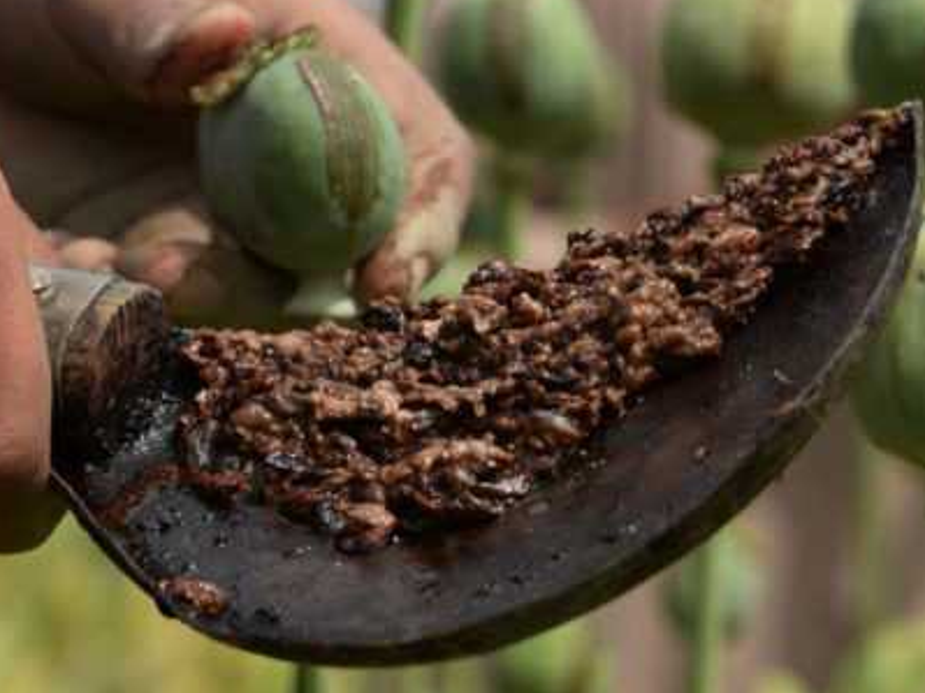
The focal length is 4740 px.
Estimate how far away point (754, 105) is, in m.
1.18
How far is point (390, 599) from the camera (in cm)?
81.1
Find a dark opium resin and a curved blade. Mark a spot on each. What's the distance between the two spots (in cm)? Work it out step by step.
Dark opium resin: pixel (506, 355), depth ≈ 86.7 cm
Curved blade: pixel (541, 531), depth ≈ 81.3 cm
Offset in the image plane ≈ 3.0 cm
Depth offset = 86.7 − 81.3 = 5.4 cm
Total distance = √(offset in the image plane² + depth offset²) = √(3.0² + 5.4²) = 6.2 cm
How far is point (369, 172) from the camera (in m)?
0.93
